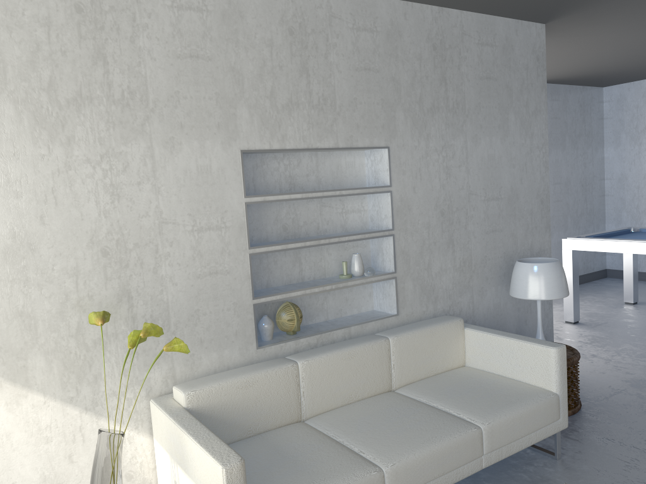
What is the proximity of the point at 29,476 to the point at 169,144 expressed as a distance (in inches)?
58.5

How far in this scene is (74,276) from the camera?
2306 millimetres

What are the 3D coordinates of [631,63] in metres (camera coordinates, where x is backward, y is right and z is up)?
(-5.67, 3.13, 1.81)

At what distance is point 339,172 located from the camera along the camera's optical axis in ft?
10.8

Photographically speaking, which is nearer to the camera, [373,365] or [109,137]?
[109,137]

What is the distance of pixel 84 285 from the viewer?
233 cm

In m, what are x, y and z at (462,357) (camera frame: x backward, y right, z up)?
(-3.28, 0.82, -0.68)

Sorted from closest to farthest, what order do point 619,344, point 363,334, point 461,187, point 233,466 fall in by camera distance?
1. point 233,466
2. point 363,334
3. point 461,187
4. point 619,344

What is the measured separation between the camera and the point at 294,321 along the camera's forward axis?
296 centimetres

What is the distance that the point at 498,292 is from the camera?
3784 millimetres

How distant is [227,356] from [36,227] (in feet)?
3.39

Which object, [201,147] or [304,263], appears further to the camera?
[304,263]

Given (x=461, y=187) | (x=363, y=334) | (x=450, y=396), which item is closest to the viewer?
(x=450, y=396)

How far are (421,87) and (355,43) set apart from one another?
0.52m

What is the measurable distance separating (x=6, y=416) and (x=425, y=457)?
5.49 feet

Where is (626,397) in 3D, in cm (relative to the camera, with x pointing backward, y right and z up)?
(-358, 194, -99)

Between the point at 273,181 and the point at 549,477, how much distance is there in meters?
2.03

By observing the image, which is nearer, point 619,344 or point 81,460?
point 81,460

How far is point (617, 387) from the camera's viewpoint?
3.75 metres

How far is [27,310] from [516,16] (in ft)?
11.0

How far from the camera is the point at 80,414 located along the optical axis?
2.34m

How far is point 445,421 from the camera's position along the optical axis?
2.53 m

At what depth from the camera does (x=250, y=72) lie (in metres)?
2.70
